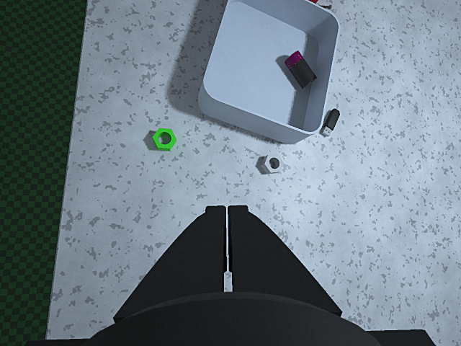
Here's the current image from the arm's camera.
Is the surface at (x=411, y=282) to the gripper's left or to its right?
right

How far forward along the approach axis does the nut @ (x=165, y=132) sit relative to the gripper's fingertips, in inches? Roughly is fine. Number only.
8

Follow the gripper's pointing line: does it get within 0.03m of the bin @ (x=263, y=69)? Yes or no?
no

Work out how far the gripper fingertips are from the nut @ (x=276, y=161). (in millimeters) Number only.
243

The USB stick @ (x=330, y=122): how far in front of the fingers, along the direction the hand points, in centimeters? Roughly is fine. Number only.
28

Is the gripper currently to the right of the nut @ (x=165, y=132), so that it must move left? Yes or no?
yes

